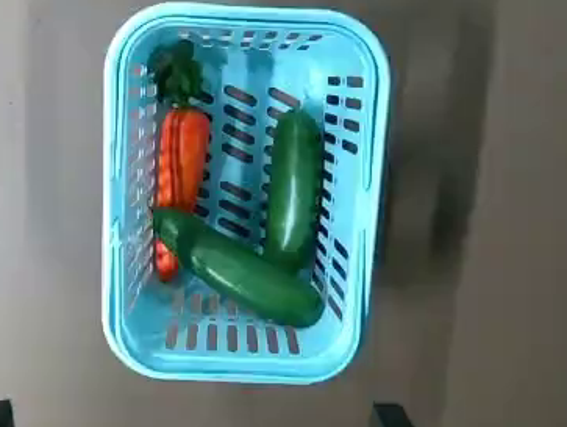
Question: In this picture, how far from the camera is the carrot at (180, 157)?
Answer: Roughly 53.0 cm from the viewpoint.

Question: In this picture, how far from the camera is the shopping basket at (246, 194)?
Answer: Roughly 58.2 cm from the viewpoint.

Question: In this picture, how far from the camera is the spot at pixel (150, 255)?
Answer: Roughly 55.3 cm from the viewpoint.

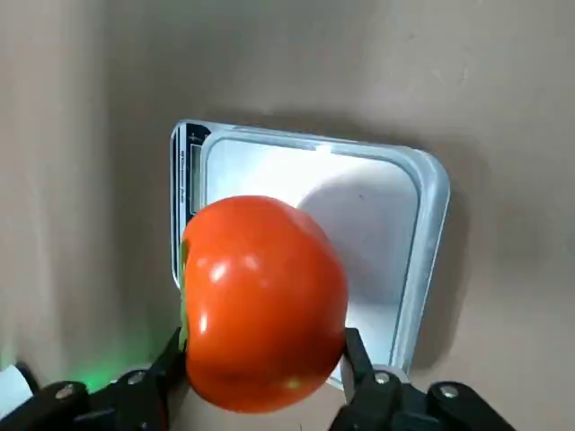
Question: In this picture, how far from the camera is the tomato at (264, 303)?
Answer: Roughly 11.8 cm from the viewpoint.

Question: In this picture, how far from the camera is the spot at pixel (142, 96)?
Answer: Roughly 30.0 cm from the viewpoint.

Question: In this picture, how far from the camera is the spot at pixel (257, 296)?
Answer: Roughly 11.7 cm from the viewpoint.

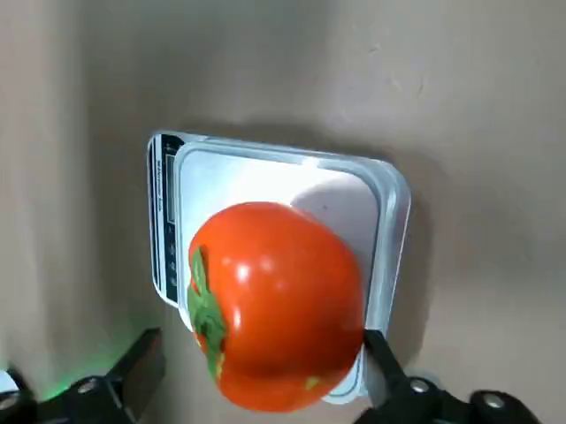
Question: In this picture, how far from the camera is the tomato at (276, 305)?
Answer: Roughly 12.6 cm from the viewpoint.

Question: In this picture, how far from the camera is the spot at pixel (237, 31)?
Answer: Roughly 22.0 cm from the viewpoint.

Question: In this picture, how far from the camera is the spot at pixel (415, 280)?
Answer: Roughly 19.5 cm from the viewpoint.

